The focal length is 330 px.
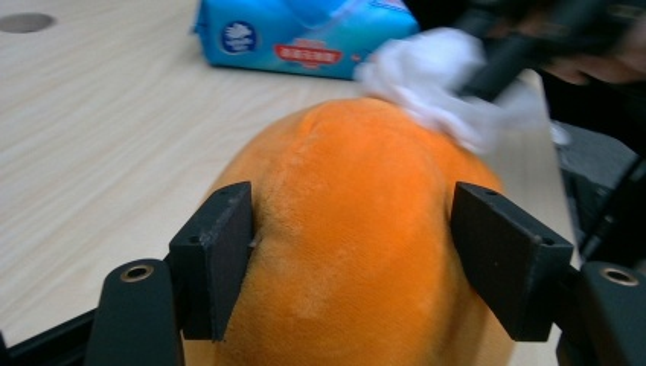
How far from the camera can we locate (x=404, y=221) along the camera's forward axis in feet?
0.28

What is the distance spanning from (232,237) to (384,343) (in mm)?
44

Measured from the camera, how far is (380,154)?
0.09 meters

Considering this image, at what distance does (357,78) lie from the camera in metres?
0.32

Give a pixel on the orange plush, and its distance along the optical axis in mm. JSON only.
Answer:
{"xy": [358, 235], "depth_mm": 84}

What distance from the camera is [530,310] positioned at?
0.227 ft

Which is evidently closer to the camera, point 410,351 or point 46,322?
point 410,351

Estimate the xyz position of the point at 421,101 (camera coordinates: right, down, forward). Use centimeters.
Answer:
(3.8, -3.1, 12.6)

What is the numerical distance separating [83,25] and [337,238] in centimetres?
39.7

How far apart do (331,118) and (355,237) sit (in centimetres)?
3.9

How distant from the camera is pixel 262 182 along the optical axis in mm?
98

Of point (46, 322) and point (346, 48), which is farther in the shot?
point (346, 48)

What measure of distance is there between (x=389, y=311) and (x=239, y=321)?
37 mm

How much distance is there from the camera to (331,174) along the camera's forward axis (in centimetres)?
9.1

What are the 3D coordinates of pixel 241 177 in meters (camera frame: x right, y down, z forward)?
(-0.027, -0.002, 0.112)

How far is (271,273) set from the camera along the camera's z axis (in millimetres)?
84

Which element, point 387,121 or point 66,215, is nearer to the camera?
point 387,121

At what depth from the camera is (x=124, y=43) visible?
1.057 ft
